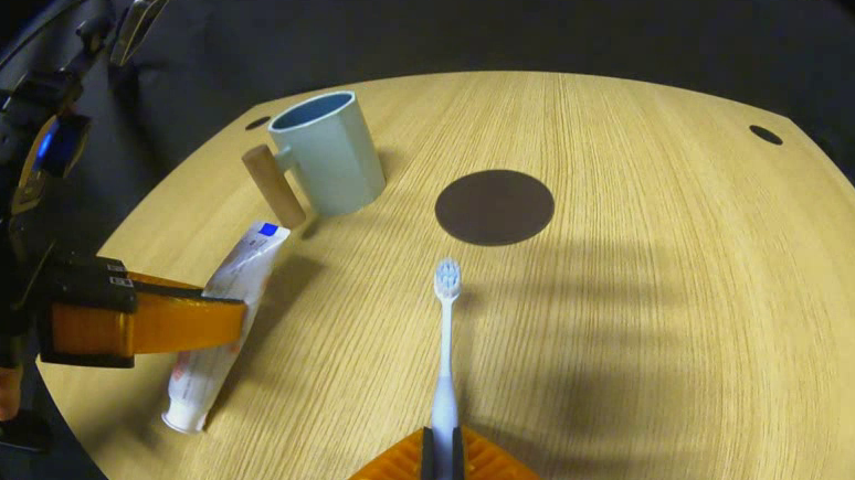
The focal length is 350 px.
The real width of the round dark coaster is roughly 9.7 cm.
